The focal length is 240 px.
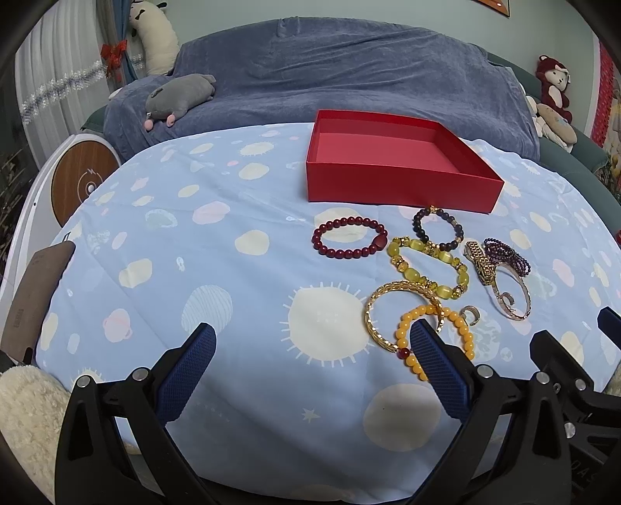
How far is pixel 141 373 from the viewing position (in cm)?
6.0

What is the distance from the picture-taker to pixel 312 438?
4.31 inches

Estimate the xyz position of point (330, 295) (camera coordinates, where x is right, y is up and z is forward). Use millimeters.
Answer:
(15, -33, 180)

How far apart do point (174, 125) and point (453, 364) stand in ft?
3.891

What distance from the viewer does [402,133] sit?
0.401 m

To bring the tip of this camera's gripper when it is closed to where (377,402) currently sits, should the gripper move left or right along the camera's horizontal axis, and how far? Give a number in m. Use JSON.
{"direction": "right", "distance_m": 0.041}

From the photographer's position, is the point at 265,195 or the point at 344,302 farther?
the point at 265,195

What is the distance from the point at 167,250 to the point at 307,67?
4.087 ft

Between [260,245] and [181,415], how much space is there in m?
0.160

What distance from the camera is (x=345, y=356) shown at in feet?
0.478

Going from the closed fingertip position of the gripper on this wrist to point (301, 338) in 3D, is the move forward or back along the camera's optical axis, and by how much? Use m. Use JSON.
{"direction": "forward", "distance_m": 0.026}

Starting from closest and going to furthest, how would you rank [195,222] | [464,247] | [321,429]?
[321,429] → [464,247] → [195,222]

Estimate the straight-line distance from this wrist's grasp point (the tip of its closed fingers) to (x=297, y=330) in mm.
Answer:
37

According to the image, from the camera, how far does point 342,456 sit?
0.100m

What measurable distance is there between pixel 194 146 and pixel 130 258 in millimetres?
330

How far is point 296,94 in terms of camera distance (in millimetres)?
925

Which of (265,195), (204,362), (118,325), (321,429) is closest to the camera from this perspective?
(204,362)

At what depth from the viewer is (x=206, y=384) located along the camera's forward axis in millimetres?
132

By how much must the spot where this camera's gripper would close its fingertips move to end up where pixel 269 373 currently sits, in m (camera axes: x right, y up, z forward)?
(-0.027, -0.043, 0.009)

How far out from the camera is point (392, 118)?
0.383 meters

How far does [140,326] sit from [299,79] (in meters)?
1.293

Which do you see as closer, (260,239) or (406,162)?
(260,239)

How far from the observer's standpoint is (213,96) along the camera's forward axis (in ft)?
3.570

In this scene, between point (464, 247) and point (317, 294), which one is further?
point (464, 247)

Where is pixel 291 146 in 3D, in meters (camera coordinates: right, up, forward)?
(-0.034, 0.182, 0.381)

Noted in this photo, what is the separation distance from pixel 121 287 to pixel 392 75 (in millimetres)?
1366

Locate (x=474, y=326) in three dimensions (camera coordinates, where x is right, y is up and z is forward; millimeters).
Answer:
(129, -58, 150)
